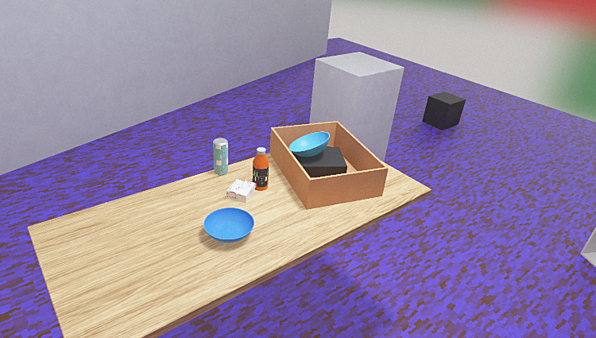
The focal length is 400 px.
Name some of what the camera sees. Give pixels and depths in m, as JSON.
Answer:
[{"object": "box", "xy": [323, 163], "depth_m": 1.521}, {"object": "can", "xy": [220, 156], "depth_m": 1.448}, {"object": "bowl", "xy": [310, 143], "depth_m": 1.607}, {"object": "bottle", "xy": [261, 170], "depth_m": 1.383}]

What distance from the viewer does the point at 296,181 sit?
4.633ft

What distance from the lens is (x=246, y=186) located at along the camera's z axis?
1.39 metres

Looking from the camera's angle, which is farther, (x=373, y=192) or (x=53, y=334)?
(x=53, y=334)

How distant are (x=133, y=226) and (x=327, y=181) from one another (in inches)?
24.70

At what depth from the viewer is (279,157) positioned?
155.2cm

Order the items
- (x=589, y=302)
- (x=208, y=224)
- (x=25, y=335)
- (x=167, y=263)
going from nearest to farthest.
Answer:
(x=167, y=263) < (x=208, y=224) < (x=25, y=335) < (x=589, y=302)

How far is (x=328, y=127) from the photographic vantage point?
1698 millimetres

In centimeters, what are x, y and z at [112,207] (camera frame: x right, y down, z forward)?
(-60.1, 12.4, 128.4)

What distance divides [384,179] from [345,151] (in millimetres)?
291

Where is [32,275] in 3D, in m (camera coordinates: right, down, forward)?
(-1.404, 0.563, 2.088)

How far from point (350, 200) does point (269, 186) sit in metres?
0.30

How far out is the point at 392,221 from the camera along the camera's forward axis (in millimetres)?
2727

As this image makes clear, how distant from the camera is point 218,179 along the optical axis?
4.823 feet

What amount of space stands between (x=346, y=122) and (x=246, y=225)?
5.879 ft

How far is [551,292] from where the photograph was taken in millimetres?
2280

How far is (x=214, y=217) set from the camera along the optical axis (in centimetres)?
123.8

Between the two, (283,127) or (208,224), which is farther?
(283,127)
